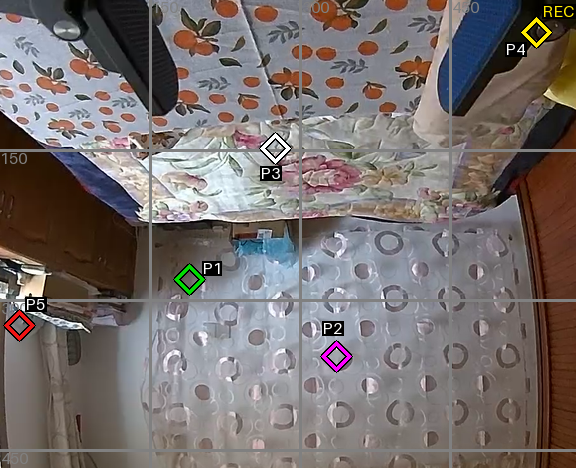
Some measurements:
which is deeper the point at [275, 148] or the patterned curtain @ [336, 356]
patterned curtain @ [336, 356]
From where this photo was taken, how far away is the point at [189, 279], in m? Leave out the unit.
2.18
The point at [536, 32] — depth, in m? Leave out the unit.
0.06
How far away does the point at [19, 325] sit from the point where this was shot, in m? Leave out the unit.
1.69
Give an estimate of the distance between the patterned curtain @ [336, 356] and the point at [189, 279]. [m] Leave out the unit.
0.92
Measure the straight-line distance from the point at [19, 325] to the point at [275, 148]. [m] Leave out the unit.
1.73
